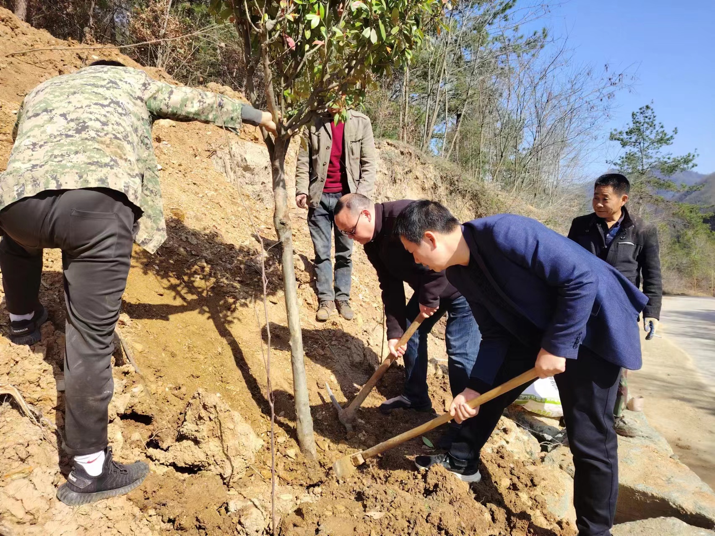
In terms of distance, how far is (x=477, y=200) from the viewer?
38.2 ft

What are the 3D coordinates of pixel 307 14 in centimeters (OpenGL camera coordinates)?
(-23, 116, -205)

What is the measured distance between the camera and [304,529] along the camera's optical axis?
2113 mm

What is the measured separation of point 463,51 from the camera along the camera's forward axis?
12334 mm

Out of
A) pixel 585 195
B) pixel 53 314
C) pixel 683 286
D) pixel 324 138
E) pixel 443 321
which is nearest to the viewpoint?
pixel 53 314

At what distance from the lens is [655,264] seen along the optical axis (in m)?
3.27

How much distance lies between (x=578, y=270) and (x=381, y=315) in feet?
10.8

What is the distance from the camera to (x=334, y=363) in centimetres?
365

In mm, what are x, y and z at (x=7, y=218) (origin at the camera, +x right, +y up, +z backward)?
(-1377, 193, -1778)

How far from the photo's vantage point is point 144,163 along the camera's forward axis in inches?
82.5

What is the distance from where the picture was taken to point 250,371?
3008 millimetres

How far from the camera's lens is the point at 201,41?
29.6 ft

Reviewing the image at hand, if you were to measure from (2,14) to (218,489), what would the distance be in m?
7.69

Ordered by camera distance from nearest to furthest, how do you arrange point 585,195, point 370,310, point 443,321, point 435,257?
point 435,257, point 370,310, point 443,321, point 585,195

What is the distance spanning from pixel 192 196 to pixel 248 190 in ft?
3.72

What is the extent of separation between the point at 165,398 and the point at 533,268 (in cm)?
208

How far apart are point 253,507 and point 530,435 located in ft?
6.98

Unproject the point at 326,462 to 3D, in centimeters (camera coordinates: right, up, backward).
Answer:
(-18, -114, -263)

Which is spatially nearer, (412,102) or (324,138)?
(324,138)

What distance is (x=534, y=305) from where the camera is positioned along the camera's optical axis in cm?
199

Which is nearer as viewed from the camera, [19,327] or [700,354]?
[19,327]

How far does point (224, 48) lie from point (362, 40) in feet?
25.8
